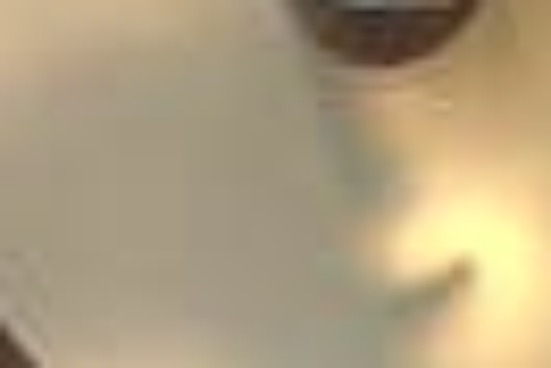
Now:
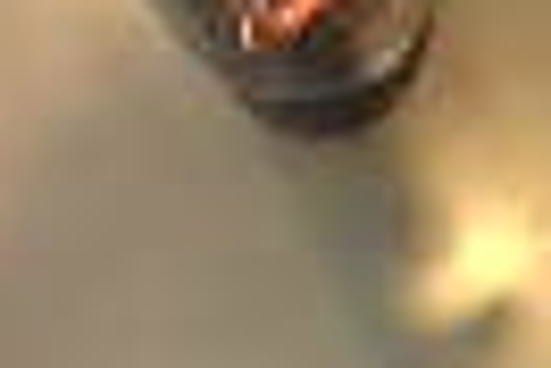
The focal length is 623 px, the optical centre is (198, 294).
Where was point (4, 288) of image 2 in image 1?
[19, 166]
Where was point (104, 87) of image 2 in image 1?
out of view
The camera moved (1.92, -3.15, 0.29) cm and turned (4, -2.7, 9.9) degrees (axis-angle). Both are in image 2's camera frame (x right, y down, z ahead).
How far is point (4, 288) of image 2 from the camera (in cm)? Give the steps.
In image 1: (19, 166)
Lens distortion: too large to triangulate
Estimated depth ≈ 39.4 cm
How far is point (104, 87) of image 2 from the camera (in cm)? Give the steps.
In image 1: out of view, so can't triangulate
Estimated depth ≈ 37.1 cm
